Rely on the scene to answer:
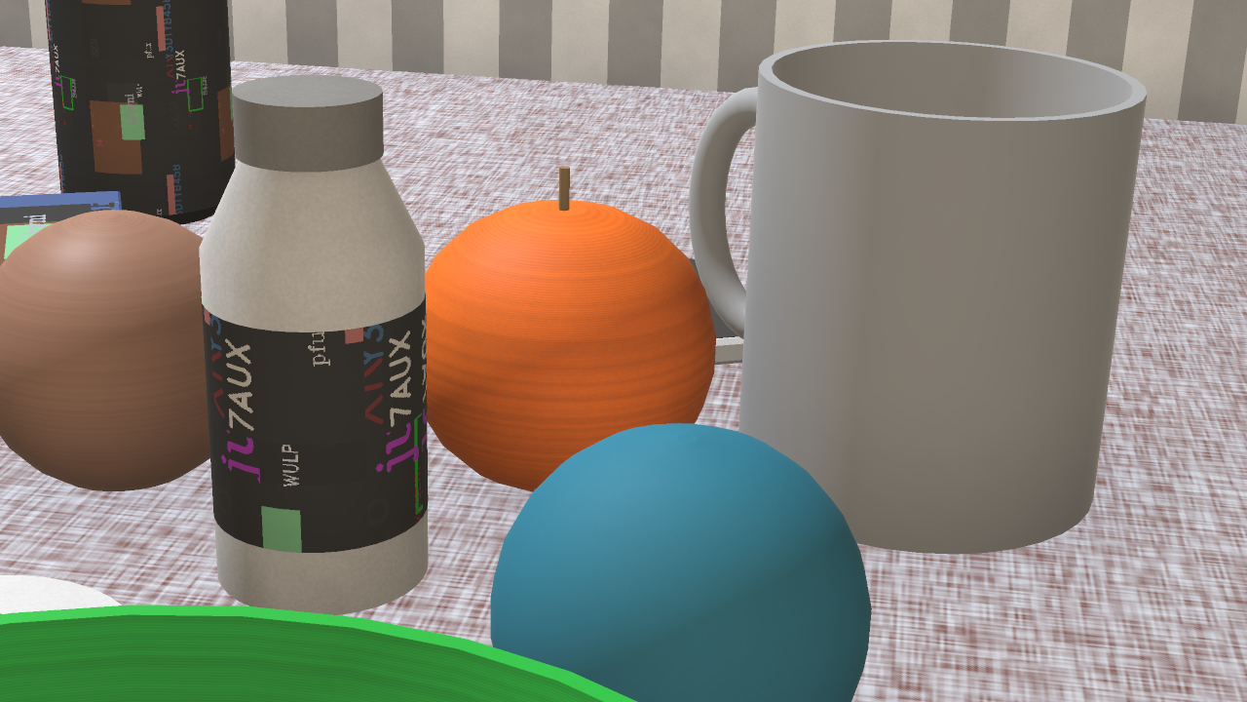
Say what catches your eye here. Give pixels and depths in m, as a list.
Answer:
- mug (927, 279): 0.392 m

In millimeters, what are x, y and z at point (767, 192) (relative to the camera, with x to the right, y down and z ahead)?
(33, -37, 416)

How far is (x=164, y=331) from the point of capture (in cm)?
40.1

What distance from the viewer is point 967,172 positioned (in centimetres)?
38.3

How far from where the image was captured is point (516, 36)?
87.7 centimetres

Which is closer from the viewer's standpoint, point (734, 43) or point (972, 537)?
point (972, 537)

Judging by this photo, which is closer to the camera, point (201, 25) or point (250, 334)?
point (250, 334)

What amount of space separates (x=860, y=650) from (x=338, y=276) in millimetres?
127

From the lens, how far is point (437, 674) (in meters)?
0.254

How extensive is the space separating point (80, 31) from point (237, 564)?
290 mm

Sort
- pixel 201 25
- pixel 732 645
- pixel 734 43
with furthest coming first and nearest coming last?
pixel 734 43, pixel 201 25, pixel 732 645

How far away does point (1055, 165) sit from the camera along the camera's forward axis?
38.5cm

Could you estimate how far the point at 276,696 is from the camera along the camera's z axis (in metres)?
0.260

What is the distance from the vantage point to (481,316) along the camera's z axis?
0.405 m

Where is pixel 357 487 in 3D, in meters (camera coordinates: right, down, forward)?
(-0.055, 0.028, 0.371)

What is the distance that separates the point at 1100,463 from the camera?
0.466m

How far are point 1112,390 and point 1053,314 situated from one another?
0.125 m

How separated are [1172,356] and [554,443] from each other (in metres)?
0.227
